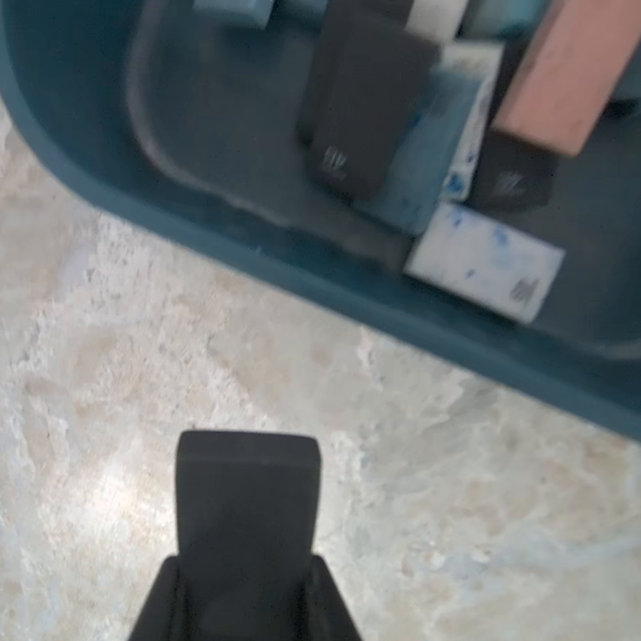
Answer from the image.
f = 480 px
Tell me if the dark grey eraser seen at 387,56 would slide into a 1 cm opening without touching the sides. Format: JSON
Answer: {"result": false}
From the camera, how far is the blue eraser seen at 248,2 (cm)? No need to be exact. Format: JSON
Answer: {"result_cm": 14}
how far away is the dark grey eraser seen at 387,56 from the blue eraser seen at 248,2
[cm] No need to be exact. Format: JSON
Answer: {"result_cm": 4}
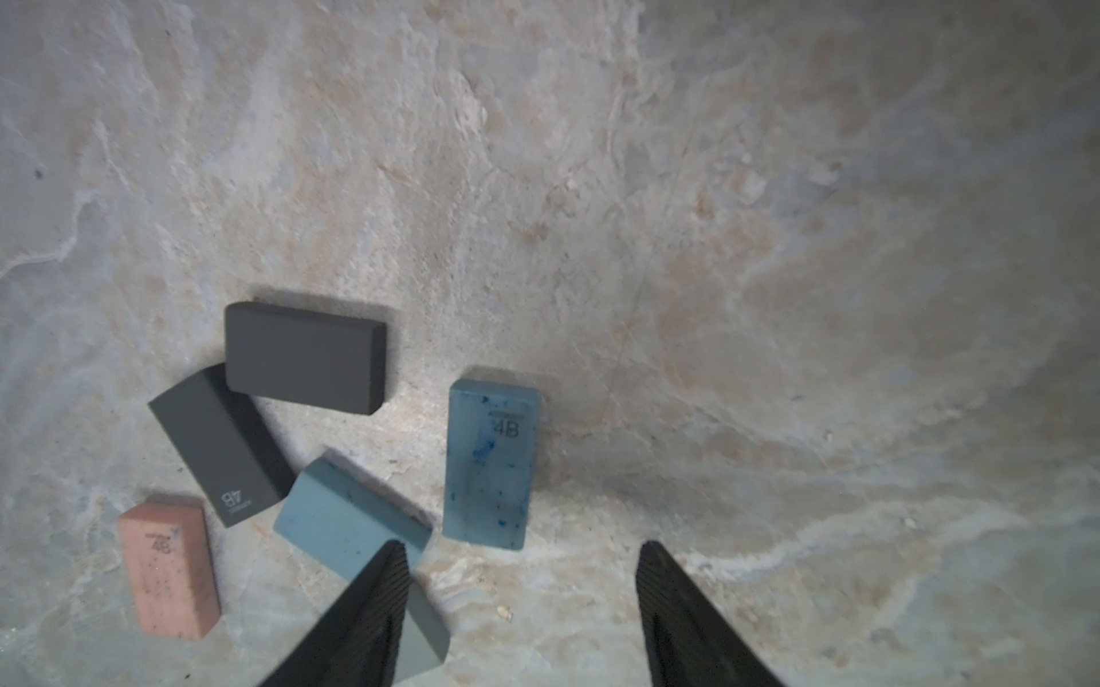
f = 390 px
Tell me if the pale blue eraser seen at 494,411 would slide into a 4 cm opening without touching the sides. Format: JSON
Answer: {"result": true}
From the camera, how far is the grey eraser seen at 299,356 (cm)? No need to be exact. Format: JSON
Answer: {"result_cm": 11}
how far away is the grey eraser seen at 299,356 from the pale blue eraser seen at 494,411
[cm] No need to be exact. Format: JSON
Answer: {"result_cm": 6}
